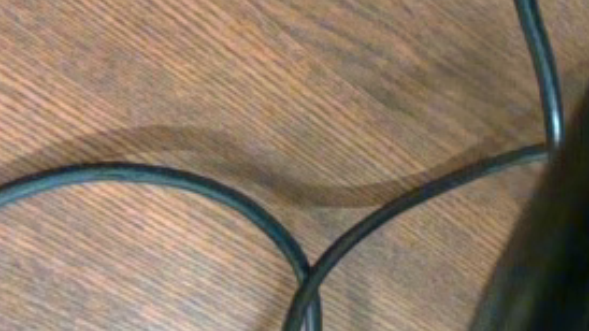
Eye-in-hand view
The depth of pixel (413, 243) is 251 millimeters.
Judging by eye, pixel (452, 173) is 249 millimeters from the camera.
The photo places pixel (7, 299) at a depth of 224 millimeters.
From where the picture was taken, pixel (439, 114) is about 243 millimeters away.
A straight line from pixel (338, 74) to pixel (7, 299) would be 121 millimeters long.
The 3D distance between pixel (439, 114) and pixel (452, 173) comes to 22 millimeters.
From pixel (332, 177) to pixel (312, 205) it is 11 millimeters.
